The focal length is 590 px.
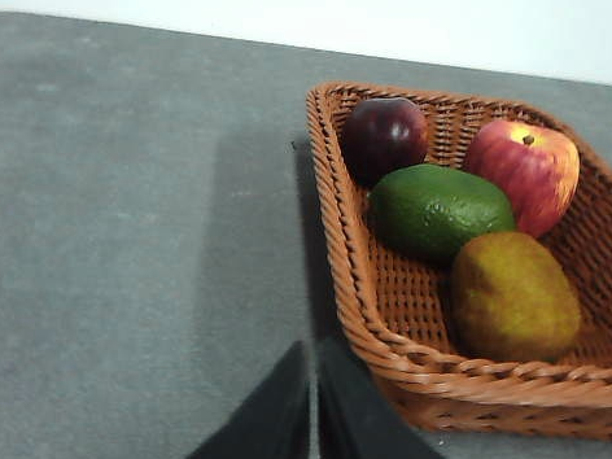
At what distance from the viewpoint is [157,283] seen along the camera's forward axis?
315 mm

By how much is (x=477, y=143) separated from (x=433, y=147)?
0.087 m

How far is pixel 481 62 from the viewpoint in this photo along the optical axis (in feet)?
2.431

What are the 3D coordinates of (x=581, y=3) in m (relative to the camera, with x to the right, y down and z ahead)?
(0.334, -0.275, 0.708)

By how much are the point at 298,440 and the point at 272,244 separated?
262 mm

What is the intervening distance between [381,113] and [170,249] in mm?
165

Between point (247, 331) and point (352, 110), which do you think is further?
point (352, 110)

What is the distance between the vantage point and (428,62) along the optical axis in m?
0.734

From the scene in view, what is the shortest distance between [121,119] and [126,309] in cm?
22.2

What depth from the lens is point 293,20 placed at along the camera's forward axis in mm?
688

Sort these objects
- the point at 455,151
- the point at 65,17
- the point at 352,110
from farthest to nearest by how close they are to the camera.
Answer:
the point at 65,17 → the point at 455,151 → the point at 352,110

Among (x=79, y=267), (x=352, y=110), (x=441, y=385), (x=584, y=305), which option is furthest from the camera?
(x=352, y=110)

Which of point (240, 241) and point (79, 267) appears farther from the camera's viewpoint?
point (240, 241)

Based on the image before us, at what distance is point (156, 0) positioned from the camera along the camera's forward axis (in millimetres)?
661

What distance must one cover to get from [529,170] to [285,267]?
154 millimetres

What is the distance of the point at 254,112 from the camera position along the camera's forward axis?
52.6 centimetres

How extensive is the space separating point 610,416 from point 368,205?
0.560 ft

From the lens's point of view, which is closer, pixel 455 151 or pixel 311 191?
pixel 311 191

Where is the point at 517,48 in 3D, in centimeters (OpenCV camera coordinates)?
(26.7, -22.8, 73.5)

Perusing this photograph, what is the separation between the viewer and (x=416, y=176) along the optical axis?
333mm

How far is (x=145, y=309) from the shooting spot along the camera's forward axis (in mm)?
298

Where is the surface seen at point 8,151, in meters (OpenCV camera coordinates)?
(-0.201, -0.053, 0.403)

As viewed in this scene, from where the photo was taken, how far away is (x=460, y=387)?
0.676 feet
